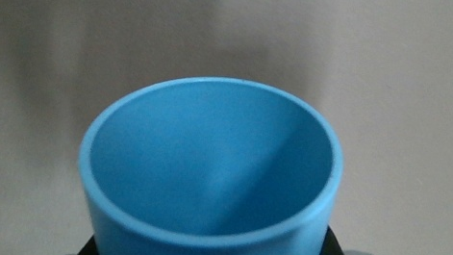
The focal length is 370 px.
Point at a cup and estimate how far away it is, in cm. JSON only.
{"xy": [212, 174], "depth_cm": 15.0}
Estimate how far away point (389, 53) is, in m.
0.18
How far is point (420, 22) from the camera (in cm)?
17.7
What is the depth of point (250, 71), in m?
0.17
